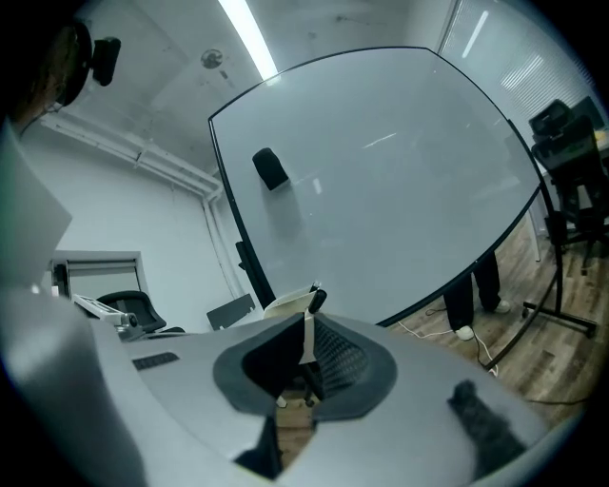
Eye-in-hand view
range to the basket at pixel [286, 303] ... 10.4in
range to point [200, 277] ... 60.8in
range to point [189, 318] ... 45.1in
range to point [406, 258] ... 10.5in
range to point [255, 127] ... 14.0in
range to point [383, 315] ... 10.7in
